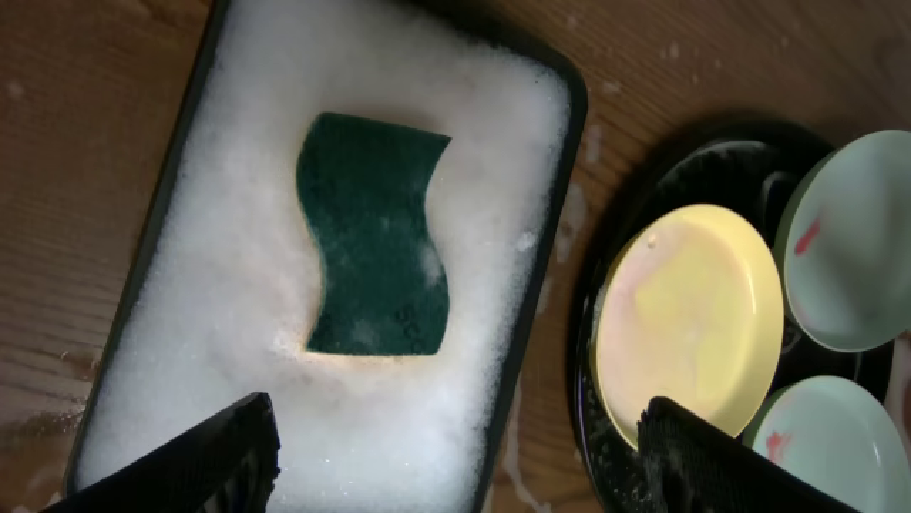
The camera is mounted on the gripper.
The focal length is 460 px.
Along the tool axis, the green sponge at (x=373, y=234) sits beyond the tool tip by 13.4 cm.
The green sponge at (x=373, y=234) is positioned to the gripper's left.
